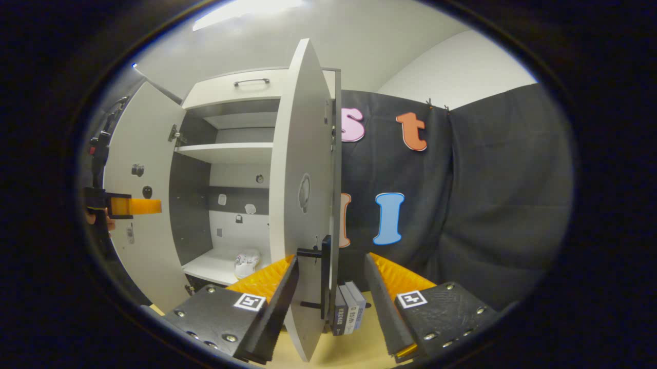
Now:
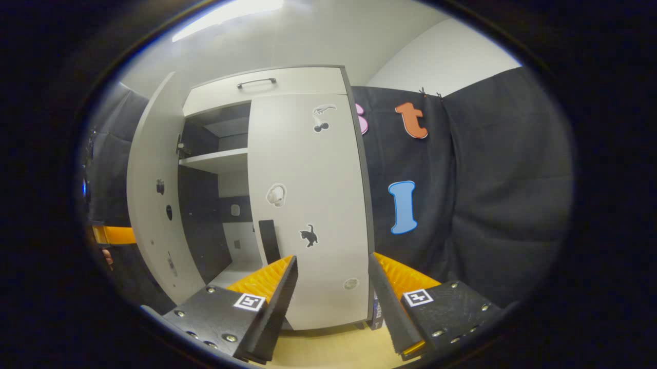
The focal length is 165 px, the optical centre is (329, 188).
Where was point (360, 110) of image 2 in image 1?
[359, 116]
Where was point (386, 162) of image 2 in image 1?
[377, 171]
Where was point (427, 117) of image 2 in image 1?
[429, 130]
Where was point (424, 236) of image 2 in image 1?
[407, 250]
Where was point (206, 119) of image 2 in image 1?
[206, 112]
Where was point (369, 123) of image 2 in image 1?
[366, 130]
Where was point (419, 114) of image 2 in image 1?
[420, 125]
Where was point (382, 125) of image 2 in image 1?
[379, 133]
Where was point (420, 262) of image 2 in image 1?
hidden
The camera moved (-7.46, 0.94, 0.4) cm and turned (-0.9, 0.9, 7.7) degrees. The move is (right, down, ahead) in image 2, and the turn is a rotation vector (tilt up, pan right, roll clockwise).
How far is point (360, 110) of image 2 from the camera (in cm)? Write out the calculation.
Match in image 1: (359, 116)
Lens distortion: too large to triangulate
Estimated depth ~ 78.2 cm
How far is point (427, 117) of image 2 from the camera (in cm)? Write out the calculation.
Match in image 1: (429, 130)
Lens distortion: too large to triangulate
Estimated depth ~ 78.1 cm
